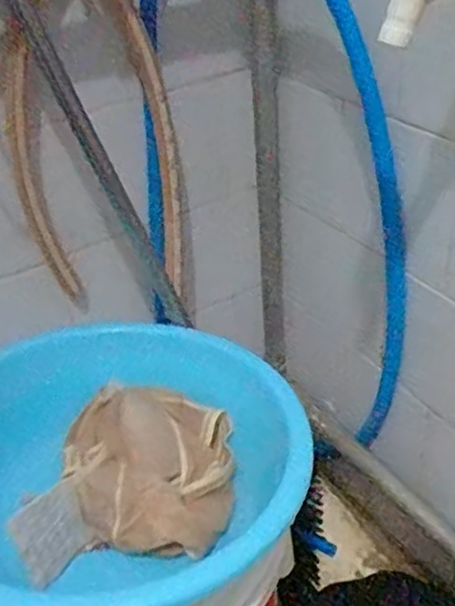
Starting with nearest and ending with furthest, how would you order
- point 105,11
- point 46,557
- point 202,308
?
point 46,557, point 105,11, point 202,308

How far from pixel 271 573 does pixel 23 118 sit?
0.470 metres

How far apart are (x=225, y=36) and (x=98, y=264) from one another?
0.296 meters

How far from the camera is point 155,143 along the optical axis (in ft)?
2.350

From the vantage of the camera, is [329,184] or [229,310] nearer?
[329,184]

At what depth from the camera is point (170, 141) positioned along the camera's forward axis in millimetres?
700

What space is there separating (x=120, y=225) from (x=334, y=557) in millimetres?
543

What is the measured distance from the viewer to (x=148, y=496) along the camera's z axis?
0.577m

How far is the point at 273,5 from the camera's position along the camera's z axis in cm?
65.1

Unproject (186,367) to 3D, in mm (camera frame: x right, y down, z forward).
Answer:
(-44, 69, 696)

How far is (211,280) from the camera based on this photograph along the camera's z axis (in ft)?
2.920

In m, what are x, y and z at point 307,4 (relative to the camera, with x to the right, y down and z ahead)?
(0.080, -0.300, 0.656)

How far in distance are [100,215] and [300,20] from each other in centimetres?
29.3

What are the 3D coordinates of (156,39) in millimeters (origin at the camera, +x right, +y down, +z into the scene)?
(-74, -273, 673)

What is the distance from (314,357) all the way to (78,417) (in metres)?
0.369

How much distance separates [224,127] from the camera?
0.793 m

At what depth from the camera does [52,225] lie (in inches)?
27.51

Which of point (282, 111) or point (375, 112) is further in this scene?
point (282, 111)

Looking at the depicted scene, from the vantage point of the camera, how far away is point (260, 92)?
708 millimetres

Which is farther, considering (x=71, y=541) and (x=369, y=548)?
(x=369, y=548)

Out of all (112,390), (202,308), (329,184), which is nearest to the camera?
(112,390)

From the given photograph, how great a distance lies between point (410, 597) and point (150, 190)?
0.571m

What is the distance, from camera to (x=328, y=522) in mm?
953
